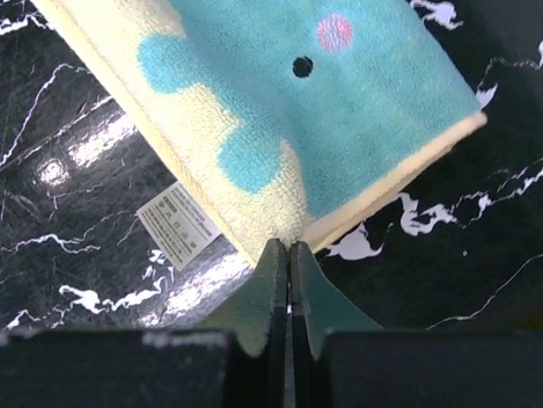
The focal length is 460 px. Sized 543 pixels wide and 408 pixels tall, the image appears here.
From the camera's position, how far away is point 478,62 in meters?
0.191

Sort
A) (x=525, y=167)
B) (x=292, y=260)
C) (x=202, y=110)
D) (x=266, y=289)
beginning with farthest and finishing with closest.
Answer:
(x=525, y=167) → (x=202, y=110) → (x=292, y=260) → (x=266, y=289)

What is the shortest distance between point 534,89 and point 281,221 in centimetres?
12.9

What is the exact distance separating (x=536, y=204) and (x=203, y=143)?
0.477 ft

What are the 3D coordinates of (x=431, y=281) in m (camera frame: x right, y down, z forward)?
(0.071, 0.034, 0.200)

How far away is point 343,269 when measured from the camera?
0.205m

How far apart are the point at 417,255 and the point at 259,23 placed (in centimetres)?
12.0

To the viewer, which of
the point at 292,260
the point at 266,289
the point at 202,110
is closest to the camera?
the point at 266,289

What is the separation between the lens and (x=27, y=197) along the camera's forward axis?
0.223 metres

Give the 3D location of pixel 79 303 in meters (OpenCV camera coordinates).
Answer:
(-0.092, 0.048, 0.223)

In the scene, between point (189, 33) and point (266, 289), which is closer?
point (266, 289)

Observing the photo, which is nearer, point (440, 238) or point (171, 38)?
point (171, 38)

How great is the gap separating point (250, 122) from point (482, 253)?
11.9 centimetres

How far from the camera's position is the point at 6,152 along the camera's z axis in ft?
0.733

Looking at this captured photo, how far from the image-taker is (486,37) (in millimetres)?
190

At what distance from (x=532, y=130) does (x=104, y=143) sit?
0.194 metres

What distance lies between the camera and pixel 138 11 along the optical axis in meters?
0.162

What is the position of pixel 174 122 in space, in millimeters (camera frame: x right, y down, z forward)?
(-34, -28, 158)

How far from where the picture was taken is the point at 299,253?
0.427 feet

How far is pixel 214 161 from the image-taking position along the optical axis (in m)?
0.156

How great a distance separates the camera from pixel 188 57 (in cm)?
16.0

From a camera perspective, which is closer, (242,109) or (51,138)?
(242,109)

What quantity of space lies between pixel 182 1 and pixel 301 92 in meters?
0.061
